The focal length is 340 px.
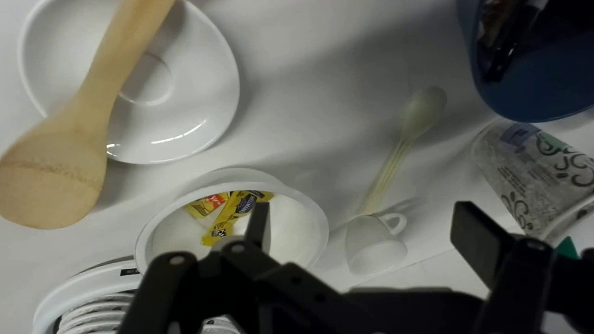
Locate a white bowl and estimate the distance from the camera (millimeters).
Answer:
(304, 223), 330 millimeters

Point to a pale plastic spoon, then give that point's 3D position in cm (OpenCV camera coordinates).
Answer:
(403, 139), at (9.7, -2.7, 31.6)

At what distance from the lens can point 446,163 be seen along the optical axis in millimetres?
352

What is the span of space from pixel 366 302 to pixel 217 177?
19.6cm

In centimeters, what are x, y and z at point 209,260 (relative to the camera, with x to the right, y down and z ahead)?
(-3.0, 3.1, 11.6)

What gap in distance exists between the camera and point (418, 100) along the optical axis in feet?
0.949

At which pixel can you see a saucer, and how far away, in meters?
(199, 98), 0.232 meters

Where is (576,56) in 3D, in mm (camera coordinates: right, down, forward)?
(206, -83, 252)

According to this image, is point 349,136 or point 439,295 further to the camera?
point 349,136

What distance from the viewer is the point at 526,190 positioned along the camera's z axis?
274 millimetres

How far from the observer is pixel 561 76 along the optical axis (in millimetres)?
253

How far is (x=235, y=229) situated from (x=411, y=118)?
200 millimetres

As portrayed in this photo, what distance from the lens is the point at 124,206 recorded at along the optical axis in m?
0.291

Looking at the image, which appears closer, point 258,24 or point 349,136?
point 258,24

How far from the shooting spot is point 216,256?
0.117 meters

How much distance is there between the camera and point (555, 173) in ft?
0.845

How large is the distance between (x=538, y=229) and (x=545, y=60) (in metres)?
0.129

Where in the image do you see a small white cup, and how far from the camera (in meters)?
[371, 246], 0.339 meters

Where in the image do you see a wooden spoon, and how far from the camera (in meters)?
[56, 171], 0.226 meters

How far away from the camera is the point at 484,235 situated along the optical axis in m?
0.132

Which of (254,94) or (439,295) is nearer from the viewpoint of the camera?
(439,295)
